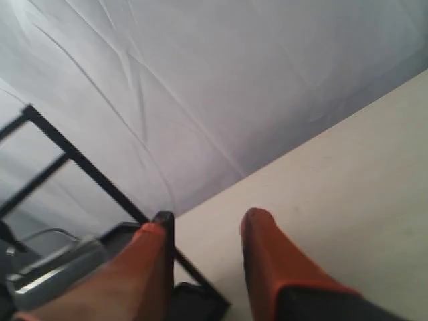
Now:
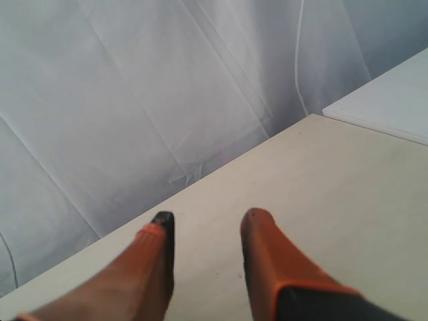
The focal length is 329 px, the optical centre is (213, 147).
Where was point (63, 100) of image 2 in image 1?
[202, 48]
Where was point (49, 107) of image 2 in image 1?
[189, 57]
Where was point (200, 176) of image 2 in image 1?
[343, 114]
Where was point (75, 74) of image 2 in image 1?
[210, 19]
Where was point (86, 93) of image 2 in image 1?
[222, 37]
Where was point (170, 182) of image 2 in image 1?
[309, 122]
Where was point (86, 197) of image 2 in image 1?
[228, 140]
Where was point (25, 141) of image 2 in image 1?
[173, 92]
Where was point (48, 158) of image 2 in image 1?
[193, 106]
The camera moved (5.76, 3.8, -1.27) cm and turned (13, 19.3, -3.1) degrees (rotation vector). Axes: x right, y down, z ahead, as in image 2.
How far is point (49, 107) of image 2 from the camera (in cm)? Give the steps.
In image 1: (189, 57)
Lens distortion: small
Without the rotation = (189, 57) rotated by (-13, -19.3, 3.1) degrees = (76, 126)
Shift in x = 76 - 49 = 27 px
Pixels from centre = 76 - 213 = -137 px
Depth = (focal length * move right - pixels from centre * move ahead) / shift = (329 * 5.76 - (-137) * (-1.27)) / 27 = (1895.04 - 173.99) / 27 = 1721.05 / 27 = 63.7 cm
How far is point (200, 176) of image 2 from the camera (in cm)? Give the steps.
In image 1: (343, 114)
Lens distortion: small
Without the rotation = (343, 114) rotated by (-13, -19.3, 3.1) degrees = (225, 193)
Shift in x = 225 - 200 = 25 px
Pixels from centre = 225 - 213 = 12 px
Depth = (focal length * move right - pixels from centre * move ahead) / shift = (329 * 5.76 - 12 * (-1.27)) / 25 = (1895.04 - (-15.24)) / 25 = 1910.28 / 25 = 76.4 cm
